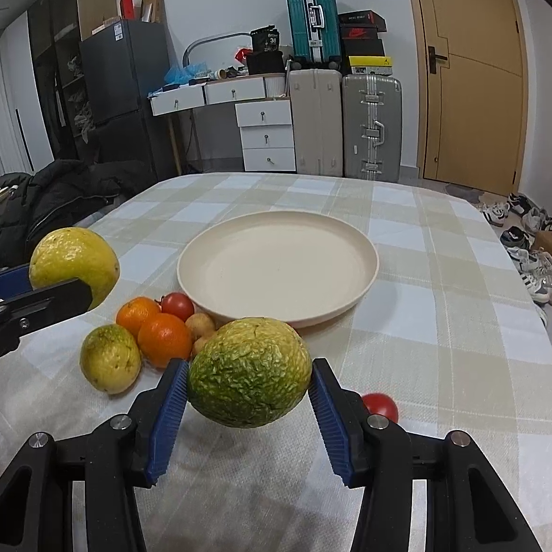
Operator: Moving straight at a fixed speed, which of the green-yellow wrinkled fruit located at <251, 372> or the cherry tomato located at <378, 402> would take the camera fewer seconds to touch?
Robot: the green-yellow wrinkled fruit
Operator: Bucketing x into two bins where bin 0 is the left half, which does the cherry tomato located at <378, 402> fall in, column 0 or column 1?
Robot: column 1
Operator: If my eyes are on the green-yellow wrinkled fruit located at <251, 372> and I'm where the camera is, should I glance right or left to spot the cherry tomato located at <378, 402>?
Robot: right
